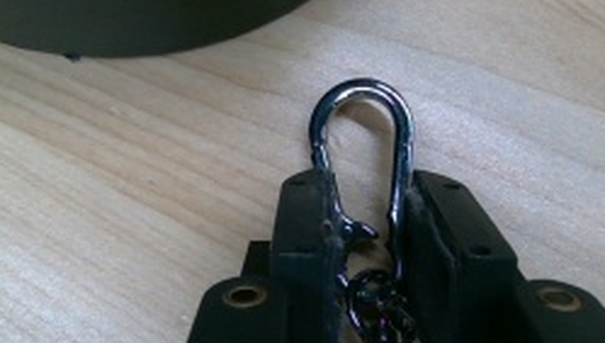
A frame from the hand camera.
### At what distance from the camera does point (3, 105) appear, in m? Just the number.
0.116

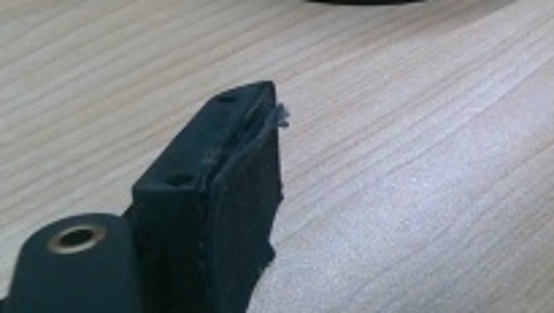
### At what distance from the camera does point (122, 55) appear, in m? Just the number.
0.191

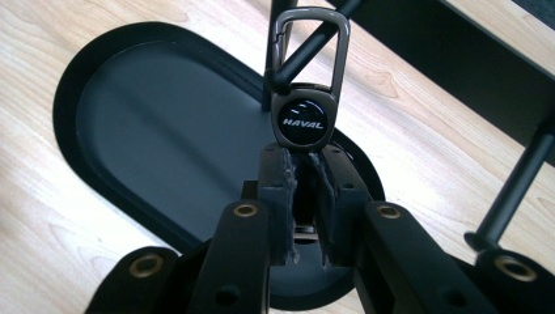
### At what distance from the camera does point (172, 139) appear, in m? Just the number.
0.255

